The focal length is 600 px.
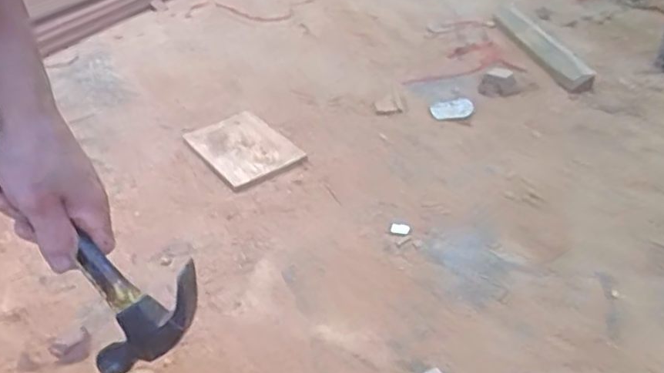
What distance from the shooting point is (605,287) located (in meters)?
1.071

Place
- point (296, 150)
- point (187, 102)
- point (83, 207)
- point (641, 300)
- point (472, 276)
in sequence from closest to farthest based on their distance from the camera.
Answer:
point (83, 207)
point (641, 300)
point (472, 276)
point (296, 150)
point (187, 102)

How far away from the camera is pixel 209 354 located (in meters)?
1.032

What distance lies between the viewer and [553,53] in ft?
5.799

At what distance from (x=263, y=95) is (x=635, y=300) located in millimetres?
1179

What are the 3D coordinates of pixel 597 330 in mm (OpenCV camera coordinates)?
(455, 246, 998)

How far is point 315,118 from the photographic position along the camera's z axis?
1.678 m

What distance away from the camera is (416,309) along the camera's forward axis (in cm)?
108.3

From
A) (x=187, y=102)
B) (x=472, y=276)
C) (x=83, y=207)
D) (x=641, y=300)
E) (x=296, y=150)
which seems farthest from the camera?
(x=187, y=102)

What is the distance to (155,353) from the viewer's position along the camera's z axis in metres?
0.490

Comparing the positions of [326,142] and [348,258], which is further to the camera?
[326,142]

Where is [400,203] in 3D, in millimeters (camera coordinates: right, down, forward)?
(152, 40, 1321)

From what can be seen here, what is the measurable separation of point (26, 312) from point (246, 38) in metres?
1.268

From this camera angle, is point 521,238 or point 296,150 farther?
point 296,150

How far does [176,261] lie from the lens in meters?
1.243

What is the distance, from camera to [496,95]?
165.5 centimetres

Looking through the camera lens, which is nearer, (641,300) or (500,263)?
(641,300)

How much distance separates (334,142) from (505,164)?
432 millimetres

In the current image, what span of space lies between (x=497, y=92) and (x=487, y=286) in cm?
73.3

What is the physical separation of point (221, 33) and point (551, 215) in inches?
53.82

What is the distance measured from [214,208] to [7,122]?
93.5 centimetres

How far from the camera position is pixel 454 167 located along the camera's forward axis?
144.4cm

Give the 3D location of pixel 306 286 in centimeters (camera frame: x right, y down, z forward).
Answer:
(-5.0, 19.6, 115.3)
